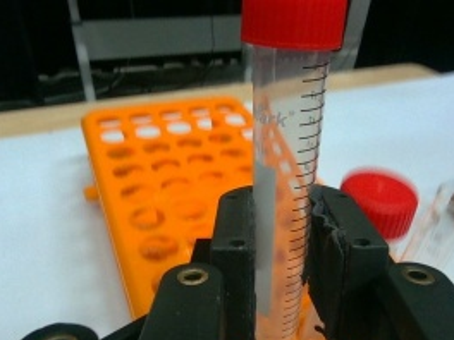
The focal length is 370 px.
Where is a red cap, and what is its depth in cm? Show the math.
Location: (300, 24)
Endpoints: (241, 25), (343, 25)
Apparent size = 343 − 241 = 102 px
Physical size ≈ 1.8 cm
Depth = focal length × physical size / apparent size = 370 × 1.8 / 102 = 6.5 cm
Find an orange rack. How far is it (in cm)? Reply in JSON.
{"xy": [171, 150], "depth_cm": 24.5}
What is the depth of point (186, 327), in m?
0.059
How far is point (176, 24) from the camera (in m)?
1.625
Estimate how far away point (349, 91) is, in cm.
48.2
